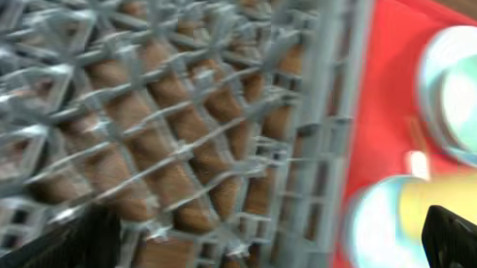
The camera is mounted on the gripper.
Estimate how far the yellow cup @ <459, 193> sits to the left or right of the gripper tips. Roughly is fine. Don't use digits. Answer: Right sixteen centimetres.
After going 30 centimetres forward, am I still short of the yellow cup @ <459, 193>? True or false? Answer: False.
